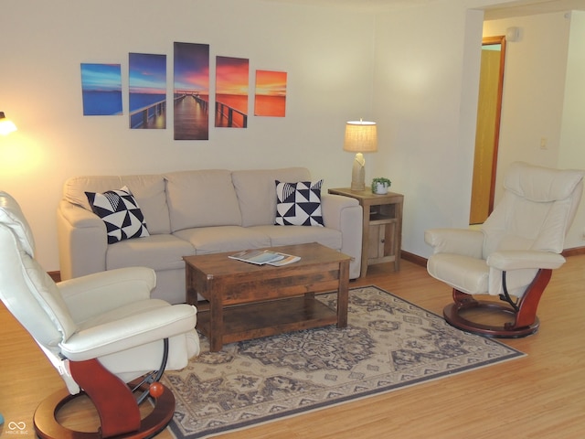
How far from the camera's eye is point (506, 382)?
3.40 meters

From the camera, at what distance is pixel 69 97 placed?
16.0ft

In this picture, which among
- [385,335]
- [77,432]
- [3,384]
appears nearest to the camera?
[77,432]

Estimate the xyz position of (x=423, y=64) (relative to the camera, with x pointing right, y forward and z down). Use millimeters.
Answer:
(1196, 5609, -1412)

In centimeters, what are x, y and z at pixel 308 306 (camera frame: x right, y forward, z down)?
(11, 427, 61)

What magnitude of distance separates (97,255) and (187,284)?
26.3 inches

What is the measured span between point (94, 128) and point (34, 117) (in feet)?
1.51

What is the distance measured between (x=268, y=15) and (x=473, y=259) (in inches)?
114

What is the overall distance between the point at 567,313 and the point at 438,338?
4.02 ft

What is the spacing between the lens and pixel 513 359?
3.71 m

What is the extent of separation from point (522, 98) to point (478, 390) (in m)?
3.91

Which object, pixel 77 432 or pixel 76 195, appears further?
pixel 76 195

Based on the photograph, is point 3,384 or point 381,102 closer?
point 3,384

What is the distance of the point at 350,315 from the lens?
4.39 meters

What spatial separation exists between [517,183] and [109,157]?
323 cm

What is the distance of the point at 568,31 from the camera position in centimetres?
572

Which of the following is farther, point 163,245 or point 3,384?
point 163,245

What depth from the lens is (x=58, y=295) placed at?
2727mm

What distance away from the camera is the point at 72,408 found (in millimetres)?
3018

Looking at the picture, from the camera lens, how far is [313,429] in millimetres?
2871

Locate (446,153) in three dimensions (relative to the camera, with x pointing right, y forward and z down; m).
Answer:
(1.36, 5.43, -0.58)

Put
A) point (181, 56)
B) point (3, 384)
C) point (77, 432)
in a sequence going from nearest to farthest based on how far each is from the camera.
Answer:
1. point (77, 432)
2. point (3, 384)
3. point (181, 56)

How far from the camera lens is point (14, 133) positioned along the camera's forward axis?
4.75m
